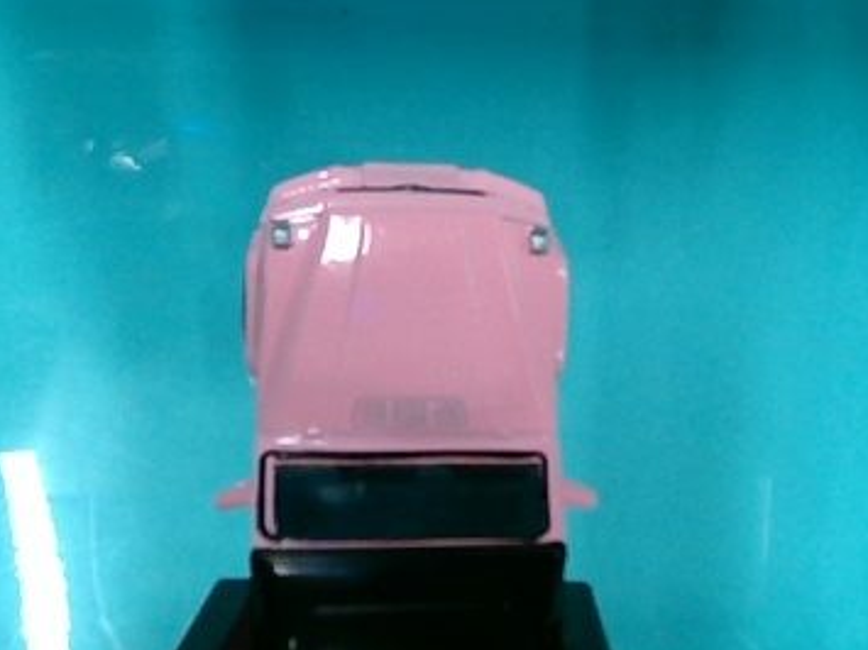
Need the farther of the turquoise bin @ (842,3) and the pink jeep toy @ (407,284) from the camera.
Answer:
My answer is the turquoise bin.
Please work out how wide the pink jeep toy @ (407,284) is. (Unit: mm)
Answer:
The pink jeep toy @ (407,284): about 52 millimeters.
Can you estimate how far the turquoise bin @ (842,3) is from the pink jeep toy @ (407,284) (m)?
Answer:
Approximately 0.134 meters.
